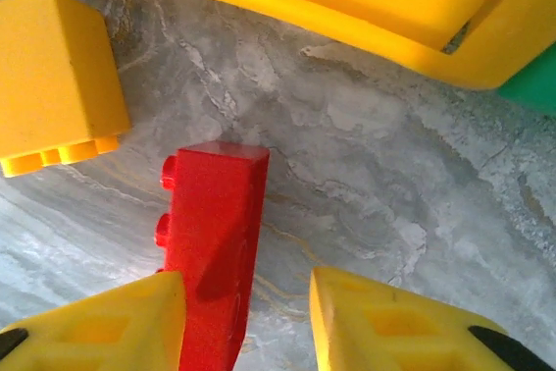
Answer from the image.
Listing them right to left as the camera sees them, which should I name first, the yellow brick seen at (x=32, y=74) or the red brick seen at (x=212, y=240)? the red brick
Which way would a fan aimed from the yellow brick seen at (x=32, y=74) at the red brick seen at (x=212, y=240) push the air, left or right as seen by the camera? right
